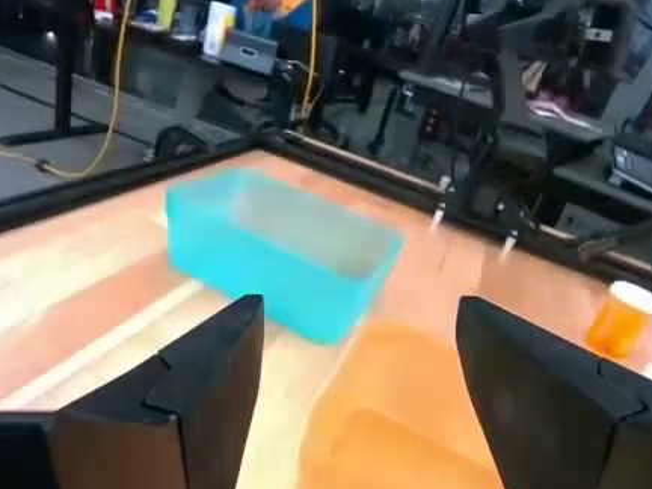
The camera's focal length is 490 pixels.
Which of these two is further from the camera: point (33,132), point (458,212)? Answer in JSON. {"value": "point (33,132)"}
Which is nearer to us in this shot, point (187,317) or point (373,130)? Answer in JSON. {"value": "point (187,317)"}
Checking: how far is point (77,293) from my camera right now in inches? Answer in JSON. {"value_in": 14.2}
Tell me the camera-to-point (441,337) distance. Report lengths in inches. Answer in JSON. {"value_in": 17.6}
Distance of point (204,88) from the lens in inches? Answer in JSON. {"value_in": 134.1}
